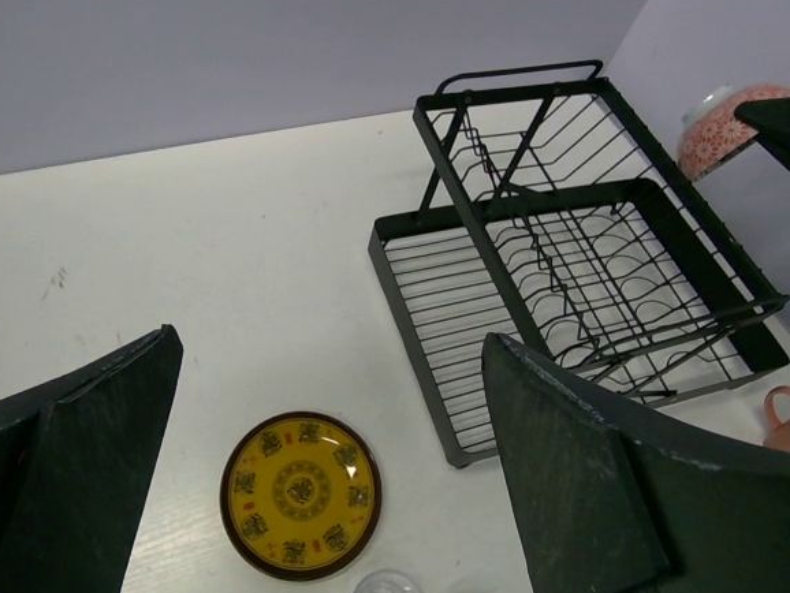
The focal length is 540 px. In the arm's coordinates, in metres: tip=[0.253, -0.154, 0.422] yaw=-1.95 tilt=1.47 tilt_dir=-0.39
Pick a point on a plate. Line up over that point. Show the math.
Plate: at (302, 492)
Spot straight below the gripper: (273, 543)
Error right in the picture ~ 0.024 m
Error up in the picture ~ 0.046 m
Picture right, in the arm's axes = (cos(yaw), sin(yaw)) = (cos(-1.95), sin(-1.95)) = (-0.370, -0.929)
Picture up, in the arm's axes = (-sin(yaw), cos(yaw)) = (0.929, -0.370)
Move = error right * picture right + error up * picture up = 0.024 * (-0.370, -0.929) + 0.046 * (0.929, -0.370) = (0.034, -0.039) m
Target = tip + move = (0.253, -0.154) + (0.034, -0.039) = (0.287, -0.193) m
Distance to move = sqrt(0.034**2 + (-0.039)**2) = 0.052 m
Lined up before the move (within 0.02 m)? 0.052 >= 0.02, so no
